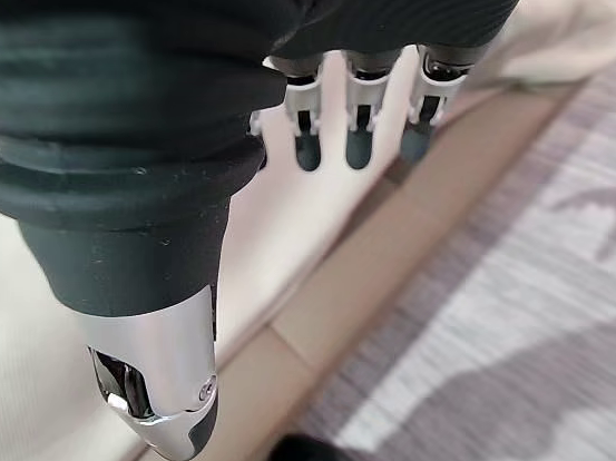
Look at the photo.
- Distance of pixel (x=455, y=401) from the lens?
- 51.6 cm
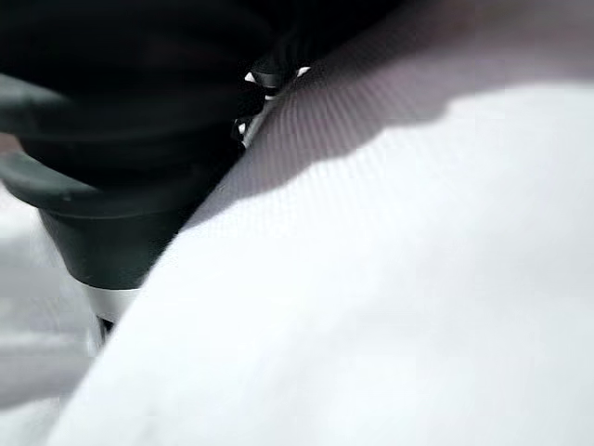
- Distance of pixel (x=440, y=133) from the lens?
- 5.9 cm
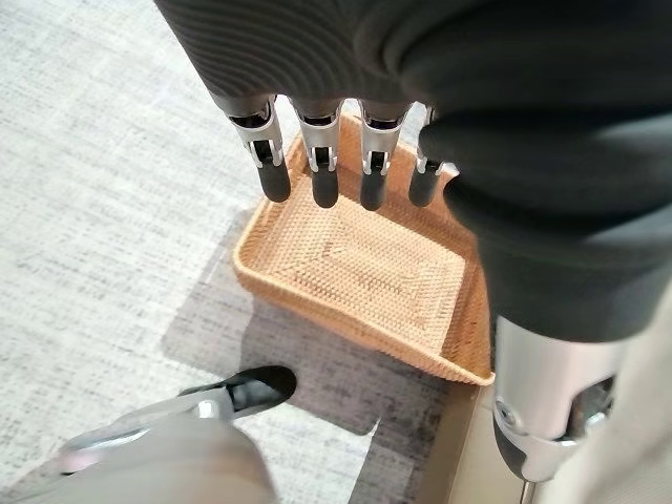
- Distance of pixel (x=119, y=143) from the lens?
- 61.3 cm
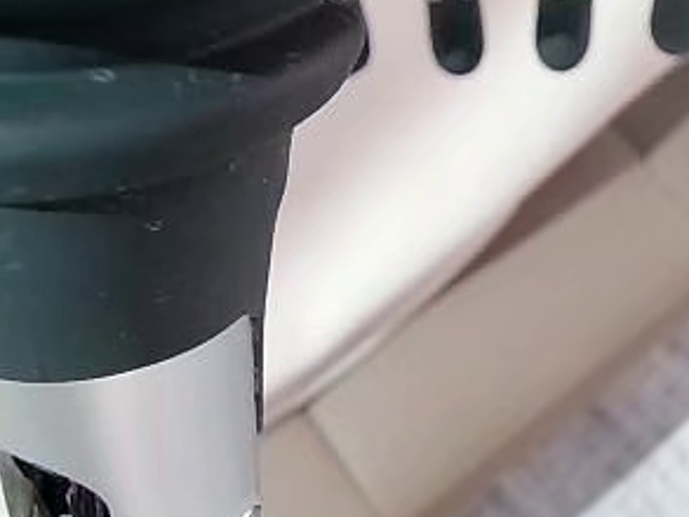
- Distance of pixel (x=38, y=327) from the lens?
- 6.4 cm
